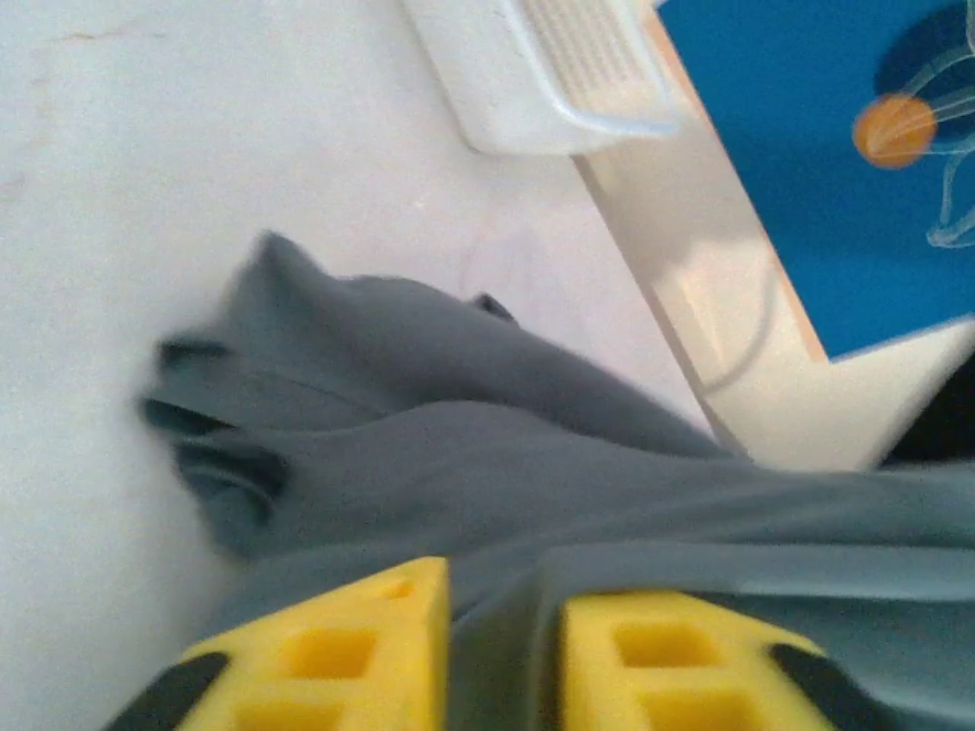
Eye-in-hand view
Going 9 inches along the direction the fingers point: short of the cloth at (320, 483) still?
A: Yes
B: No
B: No
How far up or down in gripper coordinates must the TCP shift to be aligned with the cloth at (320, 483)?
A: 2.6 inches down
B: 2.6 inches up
A: 2.6 inches down
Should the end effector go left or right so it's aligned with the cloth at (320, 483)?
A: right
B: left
B: left
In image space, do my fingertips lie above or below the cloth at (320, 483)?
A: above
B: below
B: below
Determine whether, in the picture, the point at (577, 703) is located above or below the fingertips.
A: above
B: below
B: below
